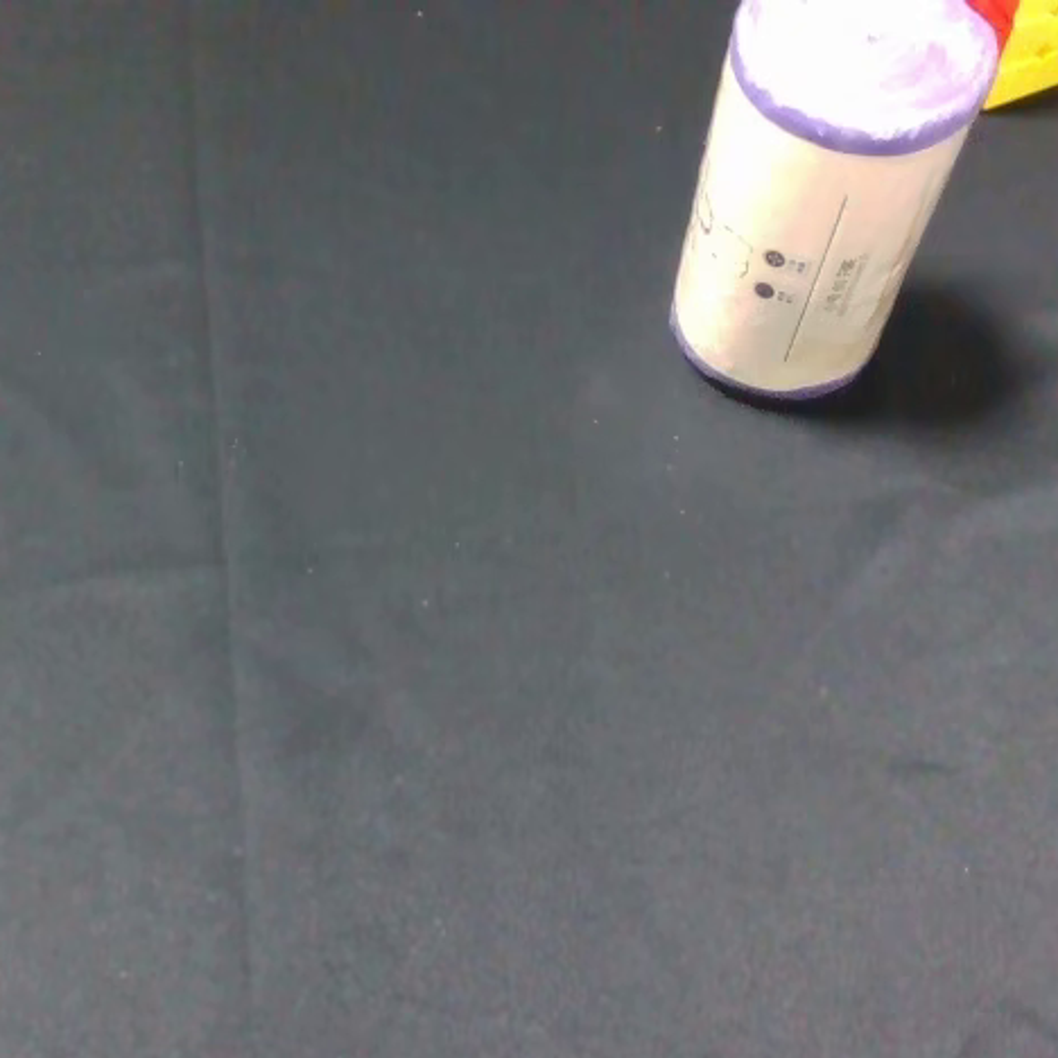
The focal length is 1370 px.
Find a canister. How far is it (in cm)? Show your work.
Pixel: (824, 191)
Opposite edges: (704, 154), (935, 209)
Span in the image = √((935 - 704)² + (209 - 154)²) = 237 px
True span ≈ 6.2 cm
Depth = focal length · true span / span in the image = 1370 · 6.2 / 237 = 35.8 cm
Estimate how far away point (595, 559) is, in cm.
40.1
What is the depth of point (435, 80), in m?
0.504
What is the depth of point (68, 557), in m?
0.400
